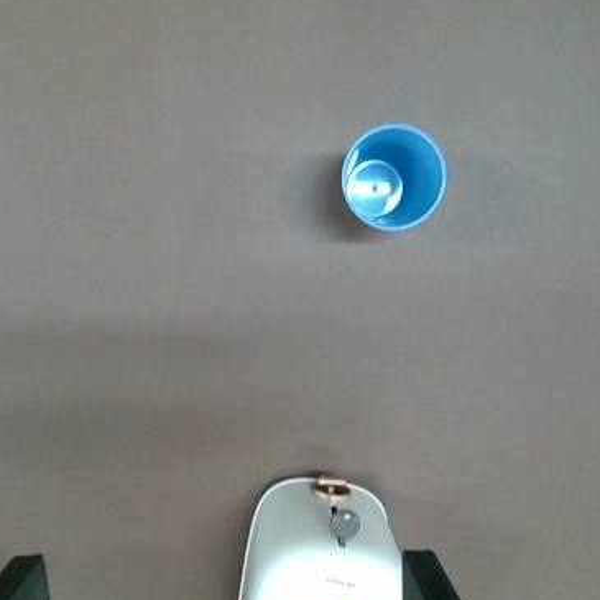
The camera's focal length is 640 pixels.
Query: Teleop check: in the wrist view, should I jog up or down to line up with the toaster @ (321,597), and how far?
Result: Down by 184 millimetres.
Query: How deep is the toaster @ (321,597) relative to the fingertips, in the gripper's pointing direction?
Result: Approx. 314 millimetres.
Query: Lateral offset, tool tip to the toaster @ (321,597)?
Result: Right by 56 millimetres.
